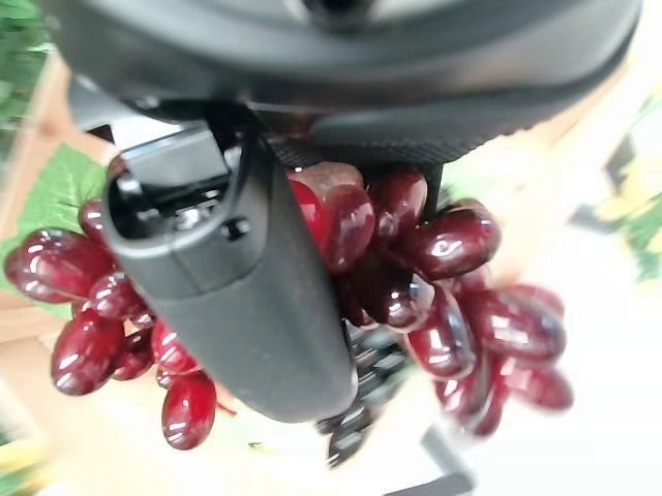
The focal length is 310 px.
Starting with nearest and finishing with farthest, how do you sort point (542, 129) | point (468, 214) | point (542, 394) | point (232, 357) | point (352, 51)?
point (352, 51) → point (232, 357) → point (468, 214) → point (542, 394) → point (542, 129)

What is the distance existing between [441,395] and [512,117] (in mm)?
100

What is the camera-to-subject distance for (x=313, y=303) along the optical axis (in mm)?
67

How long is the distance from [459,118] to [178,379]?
0.426 feet

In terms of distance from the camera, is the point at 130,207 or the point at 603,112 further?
the point at 603,112

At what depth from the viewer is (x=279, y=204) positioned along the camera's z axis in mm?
57

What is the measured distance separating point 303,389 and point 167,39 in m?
0.071

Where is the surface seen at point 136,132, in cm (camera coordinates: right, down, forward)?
(-3.1, -2.0, 5.0)

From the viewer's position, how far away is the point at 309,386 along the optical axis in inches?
2.99

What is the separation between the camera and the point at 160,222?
5.2cm

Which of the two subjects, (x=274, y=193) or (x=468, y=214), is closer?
(x=274, y=193)

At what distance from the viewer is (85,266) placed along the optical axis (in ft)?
0.341

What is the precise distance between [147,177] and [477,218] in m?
0.081

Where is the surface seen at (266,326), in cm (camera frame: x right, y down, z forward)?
(-1.3, 1.4, 6.1)

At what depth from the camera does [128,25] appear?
0.120ft

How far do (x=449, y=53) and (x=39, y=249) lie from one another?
0.124 metres

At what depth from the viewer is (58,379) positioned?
103mm

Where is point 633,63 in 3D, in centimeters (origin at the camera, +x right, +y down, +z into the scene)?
(12.3, -7.9, 12.4)

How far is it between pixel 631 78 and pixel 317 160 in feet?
0.465

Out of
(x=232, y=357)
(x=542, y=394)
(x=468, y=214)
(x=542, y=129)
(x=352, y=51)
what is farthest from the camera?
(x=542, y=129)

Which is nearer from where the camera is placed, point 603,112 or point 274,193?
point 274,193

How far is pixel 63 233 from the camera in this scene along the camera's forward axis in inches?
4.08

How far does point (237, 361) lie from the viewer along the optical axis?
0.213 feet
